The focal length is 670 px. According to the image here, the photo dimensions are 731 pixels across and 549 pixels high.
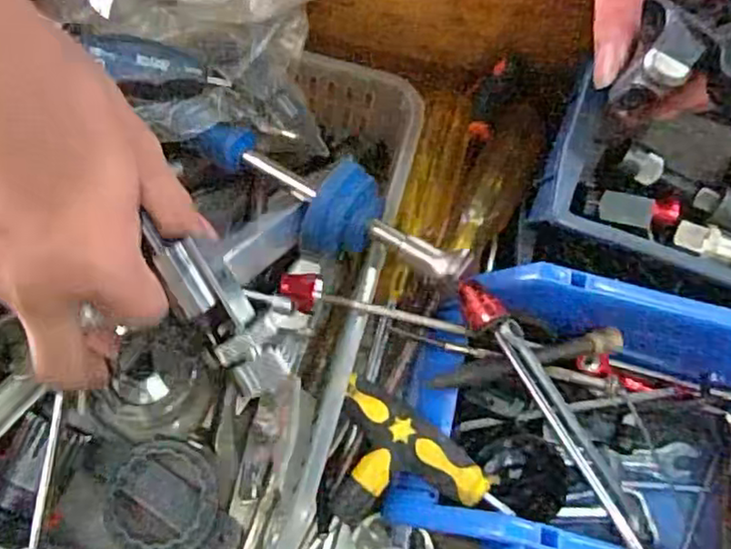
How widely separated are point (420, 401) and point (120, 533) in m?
0.151

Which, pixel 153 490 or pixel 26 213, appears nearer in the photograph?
pixel 26 213

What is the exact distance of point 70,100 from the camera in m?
0.199

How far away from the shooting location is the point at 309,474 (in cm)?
27.4

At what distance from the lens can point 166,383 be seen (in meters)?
0.316

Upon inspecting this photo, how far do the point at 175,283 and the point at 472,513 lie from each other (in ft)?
0.494

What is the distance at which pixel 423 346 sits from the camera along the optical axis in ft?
1.052

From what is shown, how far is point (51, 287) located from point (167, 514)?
0.467 feet

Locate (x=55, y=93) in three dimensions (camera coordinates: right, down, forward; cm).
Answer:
(-9.7, -5.6, 19.6)

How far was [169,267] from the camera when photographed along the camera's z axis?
253 millimetres

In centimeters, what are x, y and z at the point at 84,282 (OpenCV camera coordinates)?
(-9.4, 0.3, 21.0)

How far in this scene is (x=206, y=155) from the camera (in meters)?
0.321

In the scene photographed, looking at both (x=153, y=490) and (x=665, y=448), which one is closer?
(x=153, y=490)

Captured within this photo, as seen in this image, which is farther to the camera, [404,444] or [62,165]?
[404,444]

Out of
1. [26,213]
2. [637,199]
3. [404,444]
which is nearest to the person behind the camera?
[26,213]

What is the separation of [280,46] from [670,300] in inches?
8.97

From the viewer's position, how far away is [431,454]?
0.918 ft

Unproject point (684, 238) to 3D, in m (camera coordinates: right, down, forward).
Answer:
(0.146, -0.017, 0.331)

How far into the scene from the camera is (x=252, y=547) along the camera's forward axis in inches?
11.56

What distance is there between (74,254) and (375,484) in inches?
6.21

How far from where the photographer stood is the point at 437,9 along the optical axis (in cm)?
35.2

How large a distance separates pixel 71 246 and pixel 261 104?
158 mm

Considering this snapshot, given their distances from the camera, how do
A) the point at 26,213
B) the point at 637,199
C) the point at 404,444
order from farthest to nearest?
the point at 637,199 → the point at 404,444 → the point at 26,213
